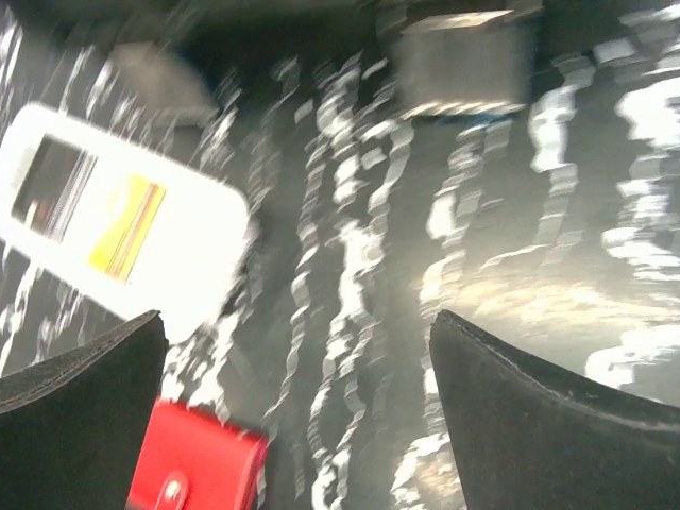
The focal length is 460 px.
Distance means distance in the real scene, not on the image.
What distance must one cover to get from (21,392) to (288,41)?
310mm

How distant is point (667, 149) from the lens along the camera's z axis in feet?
0.888

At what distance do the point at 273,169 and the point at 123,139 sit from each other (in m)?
0.160

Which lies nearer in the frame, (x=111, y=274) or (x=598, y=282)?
(x=598, y=282)

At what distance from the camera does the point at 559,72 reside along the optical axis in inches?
11.64

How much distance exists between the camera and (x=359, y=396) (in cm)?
29.8

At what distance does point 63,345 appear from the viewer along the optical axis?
1.256 ft

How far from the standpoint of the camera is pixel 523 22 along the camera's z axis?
0.770 ft

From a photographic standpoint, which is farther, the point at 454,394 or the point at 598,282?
the point at 598,282

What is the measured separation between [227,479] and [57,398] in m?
0.253

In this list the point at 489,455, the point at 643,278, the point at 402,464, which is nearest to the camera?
the point at 489,455

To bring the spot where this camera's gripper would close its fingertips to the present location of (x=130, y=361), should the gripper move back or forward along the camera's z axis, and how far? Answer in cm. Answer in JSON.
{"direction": "back", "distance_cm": 3.7}

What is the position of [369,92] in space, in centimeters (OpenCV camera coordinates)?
(2.0, -11.6, 33.3)

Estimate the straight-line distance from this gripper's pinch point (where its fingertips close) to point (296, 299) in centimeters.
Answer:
17.6

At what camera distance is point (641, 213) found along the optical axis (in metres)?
0.269

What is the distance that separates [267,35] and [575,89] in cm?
20.4

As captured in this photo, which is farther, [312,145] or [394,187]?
[312,145]

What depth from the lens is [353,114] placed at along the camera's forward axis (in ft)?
1.097

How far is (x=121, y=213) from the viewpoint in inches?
14.02

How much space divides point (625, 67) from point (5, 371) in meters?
0.539

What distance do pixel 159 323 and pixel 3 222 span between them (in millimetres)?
338

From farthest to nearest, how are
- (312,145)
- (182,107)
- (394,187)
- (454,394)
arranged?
1. (182,107)
2. (312,145)
3. (394,187)
4. (454,394)

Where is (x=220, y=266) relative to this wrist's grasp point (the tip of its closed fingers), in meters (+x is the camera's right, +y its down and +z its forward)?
(-0.068, -0.013, 0.162)

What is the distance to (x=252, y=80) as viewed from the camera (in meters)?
0.368

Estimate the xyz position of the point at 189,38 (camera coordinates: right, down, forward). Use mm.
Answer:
(-94, -135, 280)

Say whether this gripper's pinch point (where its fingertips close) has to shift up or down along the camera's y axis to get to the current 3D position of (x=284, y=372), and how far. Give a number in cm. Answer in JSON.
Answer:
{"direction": "down", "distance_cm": 6.1}

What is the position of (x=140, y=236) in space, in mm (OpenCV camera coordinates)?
(-155, -14, 347)
